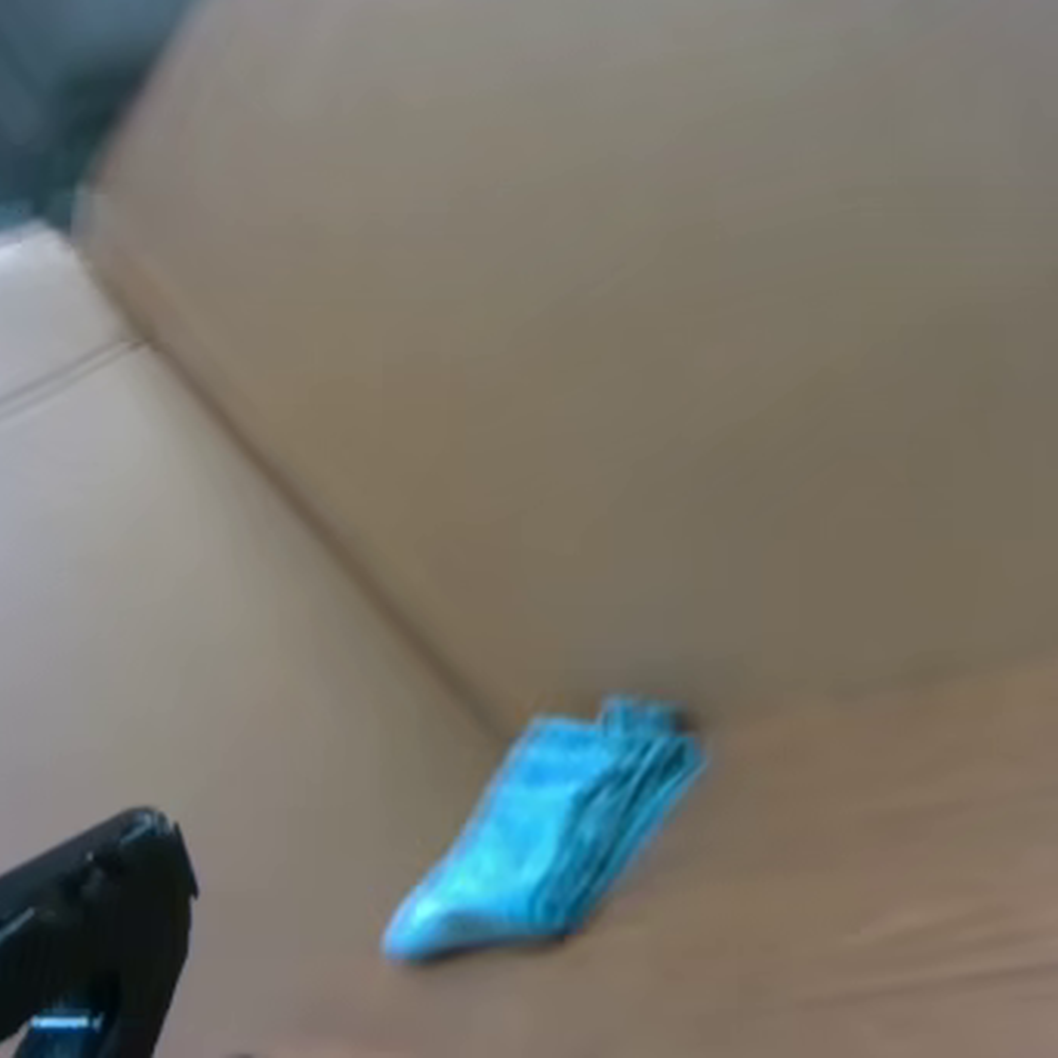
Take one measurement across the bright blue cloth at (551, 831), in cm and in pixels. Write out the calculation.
Real size: about 26.6 cm
Edges: (464, 948), (647, 704)
Apparent size = sqrt((647 - 464)^2 + (948 - 704)^2) = 305 px
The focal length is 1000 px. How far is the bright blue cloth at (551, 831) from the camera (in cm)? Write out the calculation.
Depth = focal length * real size / apparent size = 1000 * 26.6 / 305 = 87.2 cm
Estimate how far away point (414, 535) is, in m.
1.041
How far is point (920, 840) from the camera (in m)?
0.599
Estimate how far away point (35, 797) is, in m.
0.897
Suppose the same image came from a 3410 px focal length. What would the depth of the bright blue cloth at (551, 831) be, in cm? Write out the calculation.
Depth = focal length * real size / apparent size = 3410 * 26.6 / 305 = 297.4 cm
